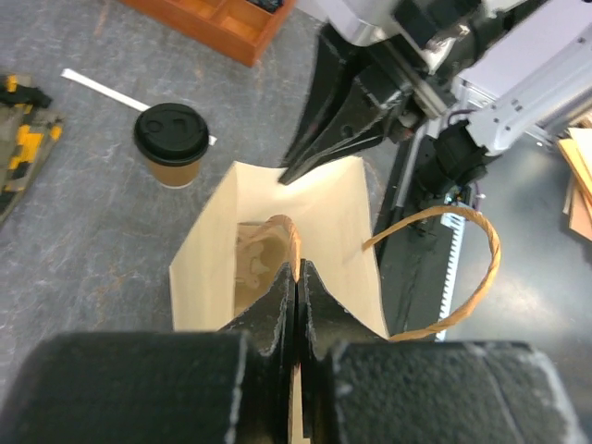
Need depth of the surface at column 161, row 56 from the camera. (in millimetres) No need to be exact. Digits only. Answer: 594
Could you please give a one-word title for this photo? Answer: Robotics
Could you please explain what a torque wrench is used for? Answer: A torque wrench is used to tighten a nut or bolt to a specific torque.
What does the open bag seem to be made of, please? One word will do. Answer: Paper
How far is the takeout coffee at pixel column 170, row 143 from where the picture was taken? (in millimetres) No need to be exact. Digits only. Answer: 421
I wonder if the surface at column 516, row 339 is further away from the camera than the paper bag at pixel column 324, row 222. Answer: yep
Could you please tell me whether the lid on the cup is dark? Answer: Yes, it is dark.
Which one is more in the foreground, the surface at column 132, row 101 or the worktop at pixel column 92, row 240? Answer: worktop at pixel column 92, row 240
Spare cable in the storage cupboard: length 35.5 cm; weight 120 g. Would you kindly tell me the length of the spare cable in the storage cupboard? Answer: The spare cable is 35.5 cm long.
